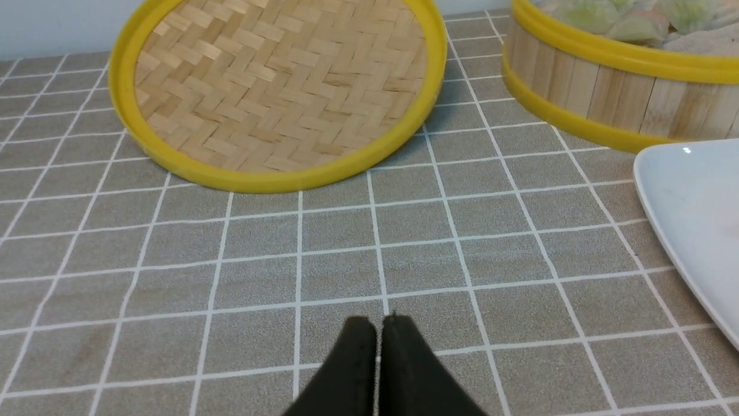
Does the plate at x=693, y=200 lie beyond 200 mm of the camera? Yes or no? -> yes
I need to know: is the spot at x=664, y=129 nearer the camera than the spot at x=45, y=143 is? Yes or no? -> yes
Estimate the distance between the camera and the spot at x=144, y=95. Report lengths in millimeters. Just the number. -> 428
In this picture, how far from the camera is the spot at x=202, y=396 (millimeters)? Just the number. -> 261
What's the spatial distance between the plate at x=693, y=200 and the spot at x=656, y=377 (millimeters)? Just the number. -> 130
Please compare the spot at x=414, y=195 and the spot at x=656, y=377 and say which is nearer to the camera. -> spot at x=656, y=377
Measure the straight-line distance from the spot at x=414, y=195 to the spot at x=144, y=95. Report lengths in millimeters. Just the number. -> 226
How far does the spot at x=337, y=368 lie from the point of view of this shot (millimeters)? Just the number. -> 90
